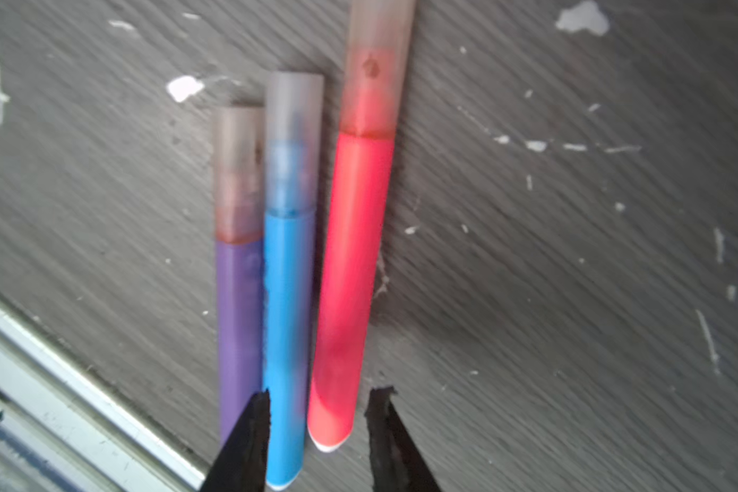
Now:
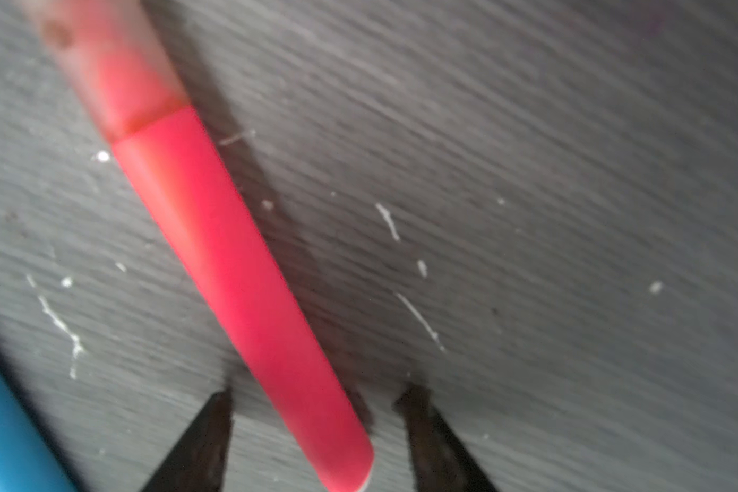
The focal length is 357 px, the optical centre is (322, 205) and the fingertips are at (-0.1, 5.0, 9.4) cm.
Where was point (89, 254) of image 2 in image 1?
[444, 212]
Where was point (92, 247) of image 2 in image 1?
[450, 207]
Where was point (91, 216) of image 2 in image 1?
[464, 182]
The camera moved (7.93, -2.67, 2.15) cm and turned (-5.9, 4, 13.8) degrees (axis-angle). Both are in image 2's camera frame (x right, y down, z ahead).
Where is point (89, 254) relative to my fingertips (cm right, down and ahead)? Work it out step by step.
Match in image 1: (444, 212)
Lens distortion: small
Without the rotation = (444, 212) rotated by (5.9, -4, -13.8) degrees = (412, 150)
Shift in x = 412 - 89 = 323 px
Pixels from centre = 412 - 322 = 90 px
Depth = (focal length * move right - pixels from centre * move ahead) / shift = (357 * 7.93 - 90 * 2.15) / 323 = (2831.01 - 193.5) / 323 = 2637.51 / 323 = 8.2 cm
Right of the camera = (x - centre x) * depth / focal length = (89 - 322) * 8.2 / 357 = -5.4 cm
Down from the camera = (y - centre y) * depth / focal length = (254 - 205) * 8.2 / 357 = 1.1 cm
Offset = (right, down, depth) - fingertips = (-5.4, 1.1, 8.2) - (-0.1, 5.0, 9.4) = (-5.3, -3.9, -1.2) cm
Would closing now pinch that exact spot? no
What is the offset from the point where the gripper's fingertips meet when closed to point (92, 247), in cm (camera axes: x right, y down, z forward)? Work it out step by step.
Match in image 1: (450, 207)
Lens distortion: small
Without the rotation = (450, 207) rotated by (5.9, -4, -13.8) degrees = (416, 144)
Shift in x = 416 - 92 = 324 px
Pixels from centre = 416 - 322 = 94 px
Depth = (focal length * move right - pixels from centre * move ahead) / shift = (357 * 7.93 - 94 * 2.15) / 324 = (2831.01 - 202.1) / 324 = 2628.91 / 324 = 8.1 cm
Right of the camera = (x - centre x) * depth / focal length = (92 - 322) * 8.1 / 357 = -5.2 cm
Down from the camera = (y - centre y) * depth / focal length = (247 - 205) * 8.1 / 357 = 1.0 cm
Offset = (right, down, depth) - fingertips = (-5.2, 1.0, 8.1) - (-0.1, 5.0, 9.4) = (-5.1, -4.0, -1.3) cm
Would closing now pinch that exact spot? no
